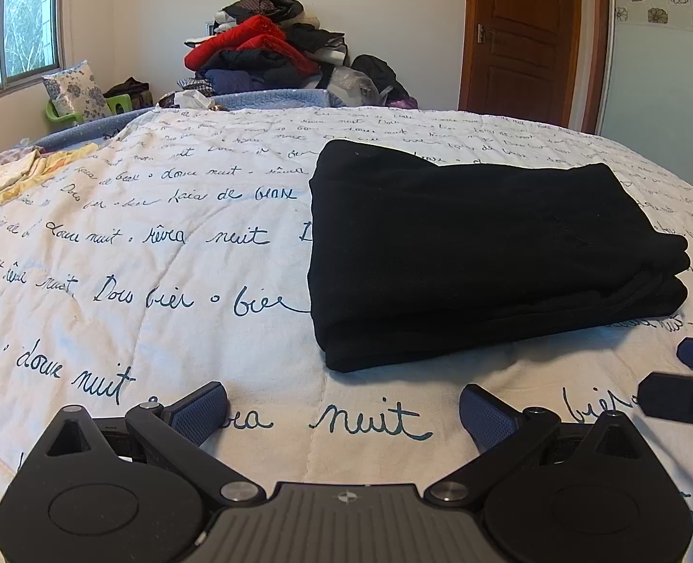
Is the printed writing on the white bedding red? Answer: No, the writing is dark blue.
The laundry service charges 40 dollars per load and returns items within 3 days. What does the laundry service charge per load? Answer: 40 dollars per load
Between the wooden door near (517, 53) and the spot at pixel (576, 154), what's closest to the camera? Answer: Pretty sure it's the spot at pixel (576, 154).
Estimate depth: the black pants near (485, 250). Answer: Roughly 18.7 centimetres.
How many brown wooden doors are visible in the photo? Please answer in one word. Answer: One
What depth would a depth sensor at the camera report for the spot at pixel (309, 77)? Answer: I'd say 182.0 centimetres.
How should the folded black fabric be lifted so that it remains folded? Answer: Grip all layers together and lift gently.
